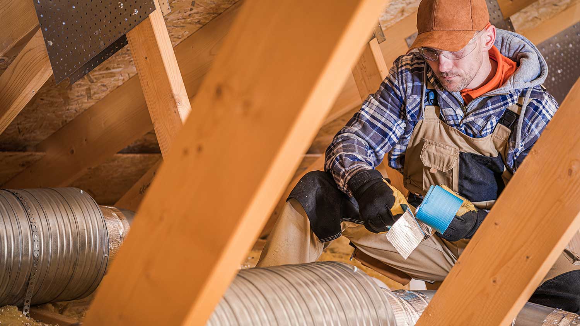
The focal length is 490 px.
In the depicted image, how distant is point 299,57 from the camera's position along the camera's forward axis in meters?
0.55

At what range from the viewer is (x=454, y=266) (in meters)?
1.10

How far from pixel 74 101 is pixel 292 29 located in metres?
2.26

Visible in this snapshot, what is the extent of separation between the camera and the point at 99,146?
2.67 meters

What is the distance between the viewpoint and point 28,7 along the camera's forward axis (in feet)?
6.22

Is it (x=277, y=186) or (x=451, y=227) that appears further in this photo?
(x=451, y=227)

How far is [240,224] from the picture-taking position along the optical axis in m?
0.56

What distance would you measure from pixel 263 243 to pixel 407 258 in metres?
1.72

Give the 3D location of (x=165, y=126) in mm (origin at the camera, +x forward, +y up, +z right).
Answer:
(1595, 120, -403)

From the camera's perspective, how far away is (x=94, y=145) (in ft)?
8.77

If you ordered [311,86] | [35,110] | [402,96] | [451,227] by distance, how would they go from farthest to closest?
[35,110], [402,96], [451,227], [311,86]

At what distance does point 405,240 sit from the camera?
1292 millimetres

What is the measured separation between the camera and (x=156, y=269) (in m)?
0.64

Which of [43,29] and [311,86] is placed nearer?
[311,86]

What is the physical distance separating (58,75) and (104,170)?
1.38m

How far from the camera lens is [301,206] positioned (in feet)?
5.20

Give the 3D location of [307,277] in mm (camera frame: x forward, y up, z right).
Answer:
(1158, -269, 41)

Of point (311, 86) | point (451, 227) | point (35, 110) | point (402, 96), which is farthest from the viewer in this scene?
point (35, 110)

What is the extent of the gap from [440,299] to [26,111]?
2235mm

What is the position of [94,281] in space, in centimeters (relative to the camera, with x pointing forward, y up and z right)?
(202, -49, -80)

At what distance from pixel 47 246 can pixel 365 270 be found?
1.90 meters

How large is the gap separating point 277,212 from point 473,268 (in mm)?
2477

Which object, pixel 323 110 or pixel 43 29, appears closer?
pixel 323 110
